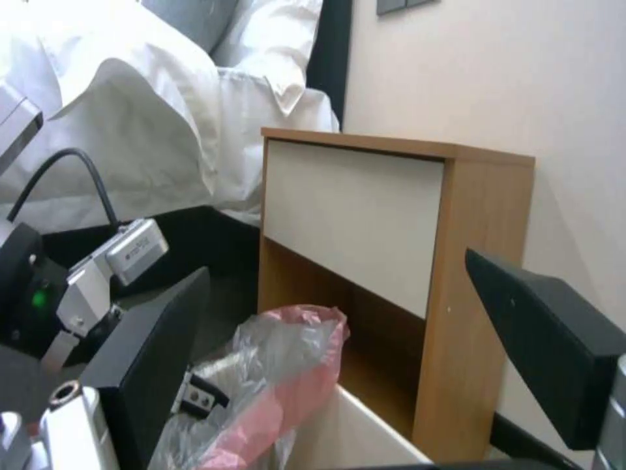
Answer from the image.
which is nearer, the point at [549, 445] or the point at [611, 205]
Answer in a sentence.
Checking the point at [549, 445] against the point at [611, 205], the one with less depth is the point at [611, 205].
Find the distance between the point at [170, 303] and the camera. Answer in millimeters. Answer in a sentence.
From where the picture was taken, the point at [170, 303] is about 95 mm away.
Which is nearer in depth, the point at [575, 75] or the point at [76, 131]? Answer in a sentence.
Of the point at [76, 131] and the point at [575, 75], the one nearer the lens is the point at [76, 131].
How far is the point at [585, 112] from where the picture was taken, in millimeters? Answer in a sentence.
Measured from the camera, the point at [585, 112] is 517 mm away.
Depth estimate for the point at [445, 448], please. Answer in millimeters. Answer in a sentence.
The point at [445, 448] appears at a camera distance of 491 mm.
